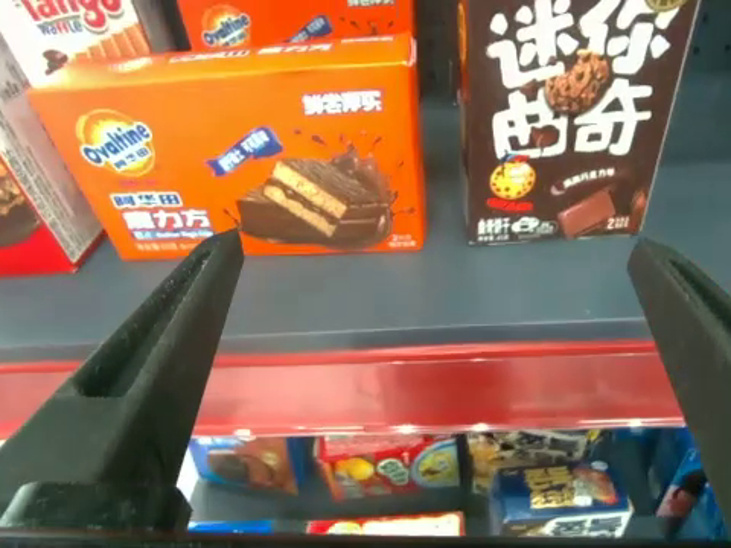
### Give the depth of the point at 695,200 relative to the camera. Round it.
Roughly 0.27 metres

### Is the distance from the camera to the point at 284,35 smaller than the distance from the camera to the point at 267,139? Return a boolean.
False

### At what distance from the camera does the point at 457,452 appear? Round it.
Roughly 0.56 metres

